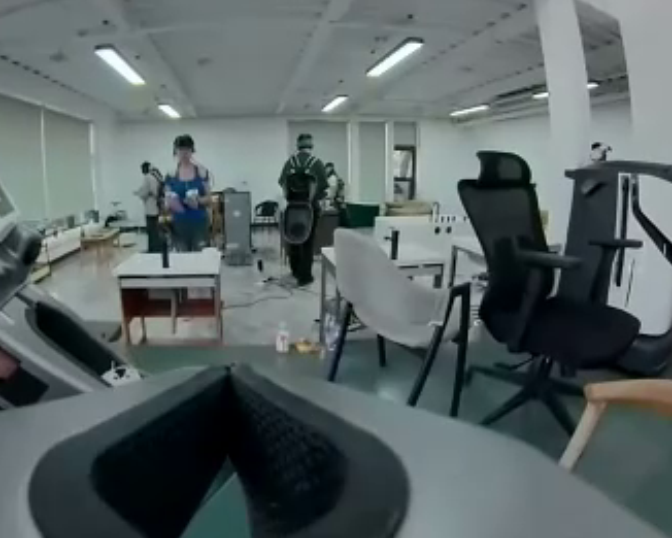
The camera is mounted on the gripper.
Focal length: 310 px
Is the surface at 87,141 more distant from the camera than 1000 cm? Yes or no?

no

Tell me the distance between the camera and the surface at 454,306. [cm]

112 cm

camera distance: the surface at 242,248 less than the surface at 376,19? Yes or no?

no

Please report the distance between the lens and the surface at 359,355. [cm]

178 cm

Tell me how far into the scene the surface at 462,277 sits, measured from the camera. [cm]

391 cm

Looking at this photo, what's the depth of the surface at 23,87? [cm]

218 cm

